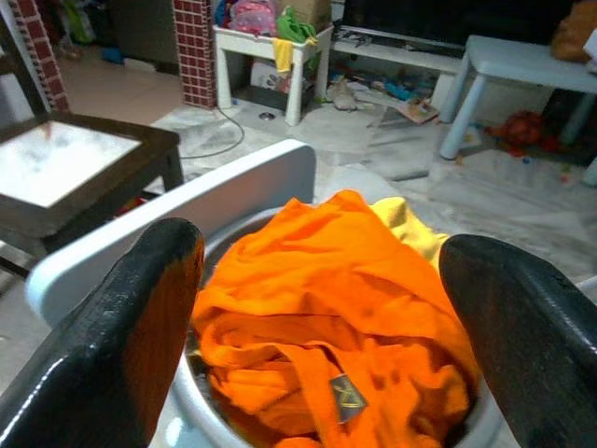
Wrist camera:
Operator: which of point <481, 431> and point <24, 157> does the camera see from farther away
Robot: Point <24, 157>.
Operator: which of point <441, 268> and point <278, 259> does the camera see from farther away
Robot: Point <278, 259>.
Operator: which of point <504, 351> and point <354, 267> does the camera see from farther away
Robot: Point <354, 267>.
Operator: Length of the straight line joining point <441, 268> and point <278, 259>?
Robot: About 11.0 inches.
